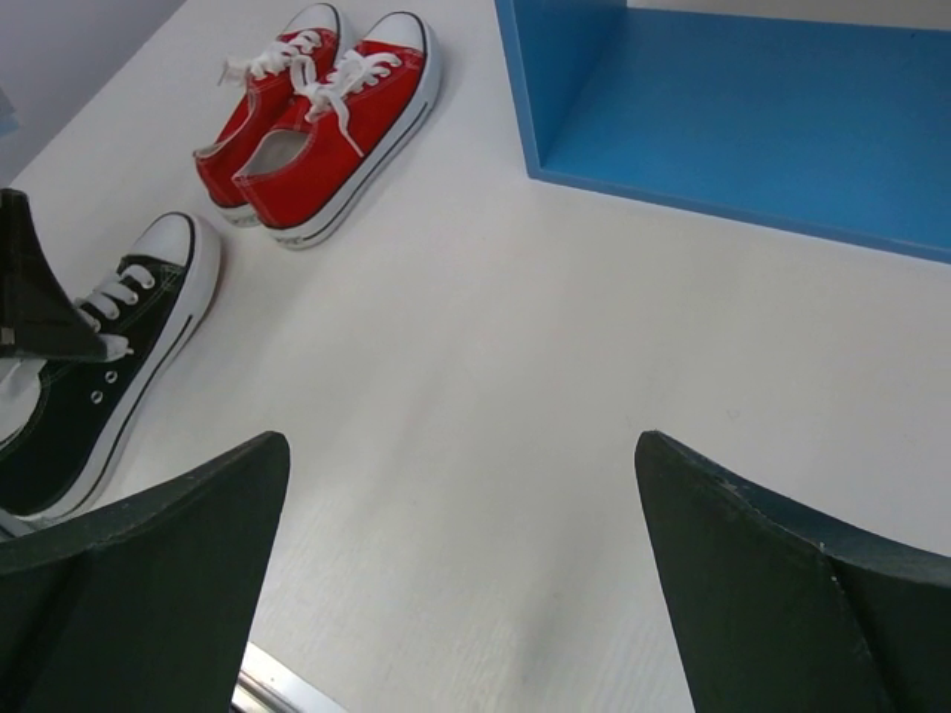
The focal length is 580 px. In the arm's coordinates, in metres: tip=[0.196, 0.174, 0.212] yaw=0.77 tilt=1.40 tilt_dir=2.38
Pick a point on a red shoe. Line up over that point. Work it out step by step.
Red shoe: at (348, 122)
Going straight down, the gripper lands at: (544, 575)
Offset right in the image ≈ -0.128 m
Offset up in the image ≈ 0.335 m
Image right, in the arm's axes = (cos(yaw), sin(yaw)) = (cos(0.77), sin(0.77)) = (0.718, 0.696)
Image up, in the arm's axes = (-sin(yaw), cos(yaw)) = (-0.696, 0.718)
Move = offset right × image right + offset up × image up = -0.128 × (0.718, 0.696) + 0.335 × (-0.696, 0.718) = (-0.325, 0.151) m
New position = tip + move = (0.196, 0.174) + (-0.325, 0.151) = (-0.129, 0.325) m
Length of the move = √((-0.325)² + 0.151²) = 0.358 m
Already lined up (within 0.02 m)? 0.358 ≥ 0.02, so no
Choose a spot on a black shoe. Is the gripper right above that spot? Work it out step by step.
Black shoe: at (67, 412)
Going straight down, the gripper lands at: (544, 575)
Offset right in the image ≈ -0.314 m
Offset up in the image ≈ 0.109 m
Image right, in the arm's axes = (cos(yaw), sin(yaw)) = (cos(0.77), sin(0.77)) = (0.718, 0.696)
Image up, in the arm's axes = (-sin(yaw), cos(yaw)) = (-0.696, 0.718)
Move = offset right × image right + offset up × image up = -0.314 × (0.718, 0.696) + 0.109 × (-0.696, 0.718) = (-0.301, -0.140) m
New position = tip + move = (0.196, 0.174) + (-0.301, -0.140) = (-0.105, 0.034) m
Length of the move = √((-0.301)² + (-0.140)²) = 0.332 m
Lined up (within 0.02 m)? 0.332 ≥ 0.02, so no
